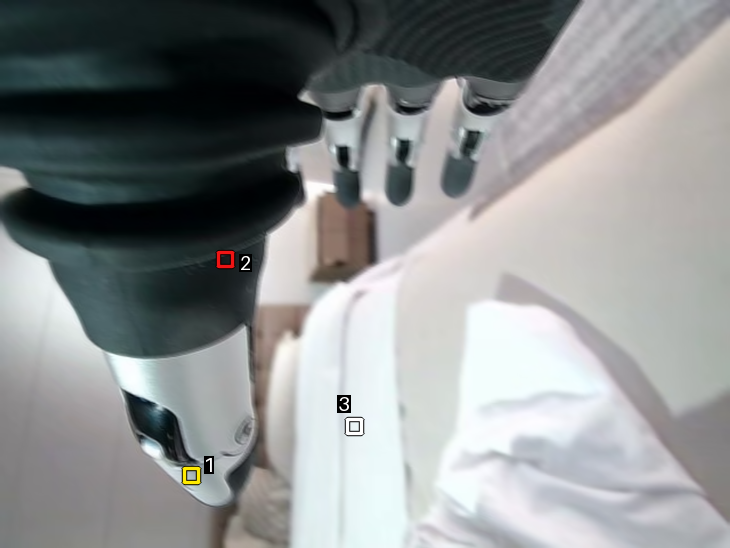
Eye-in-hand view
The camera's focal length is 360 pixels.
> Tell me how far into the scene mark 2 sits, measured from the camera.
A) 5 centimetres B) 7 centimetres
B
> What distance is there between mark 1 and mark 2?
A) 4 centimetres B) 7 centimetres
B
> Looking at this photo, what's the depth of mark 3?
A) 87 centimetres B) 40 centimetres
A
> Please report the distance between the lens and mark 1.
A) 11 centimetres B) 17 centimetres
A
